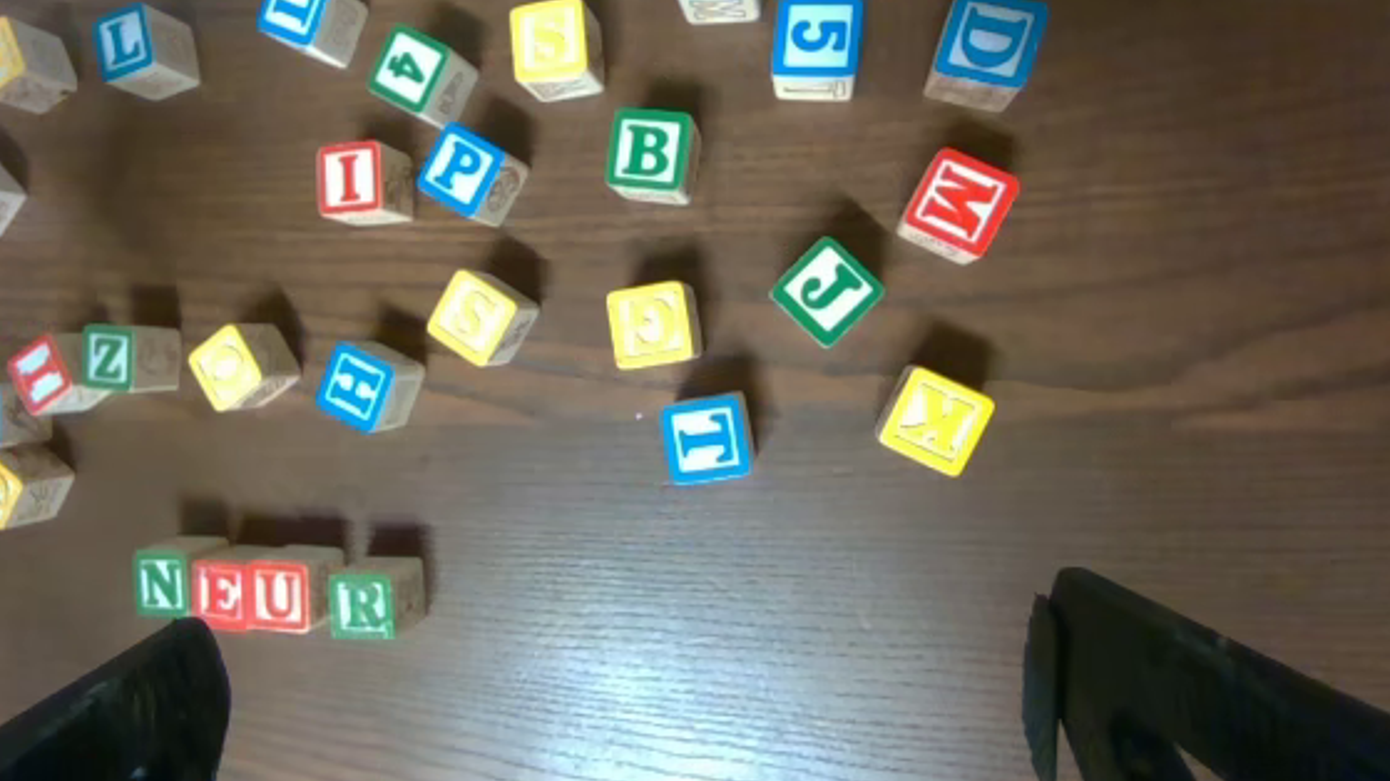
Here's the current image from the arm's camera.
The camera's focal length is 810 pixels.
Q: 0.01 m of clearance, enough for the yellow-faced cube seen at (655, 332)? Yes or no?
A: No
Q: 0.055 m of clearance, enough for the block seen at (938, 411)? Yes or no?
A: Yes
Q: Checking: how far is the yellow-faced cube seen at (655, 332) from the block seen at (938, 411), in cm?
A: Approximately 10.6 cm.
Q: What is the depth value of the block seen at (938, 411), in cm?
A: About 28.3 cm.
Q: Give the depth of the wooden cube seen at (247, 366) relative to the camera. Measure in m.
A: Looks like 0.356 m.
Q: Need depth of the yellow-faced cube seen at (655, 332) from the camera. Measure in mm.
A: Maybe 309 mm.
